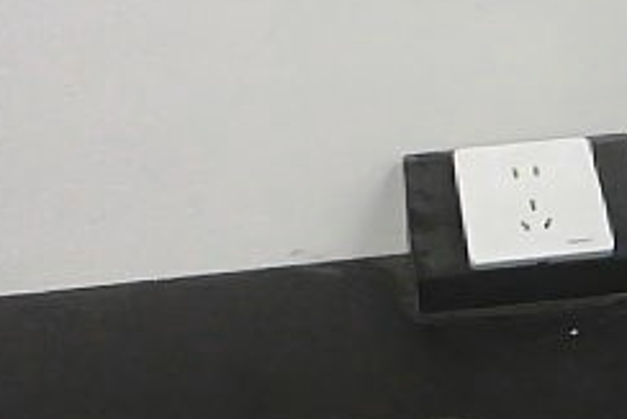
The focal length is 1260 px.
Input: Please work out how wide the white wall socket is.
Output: 8.5 centimeters
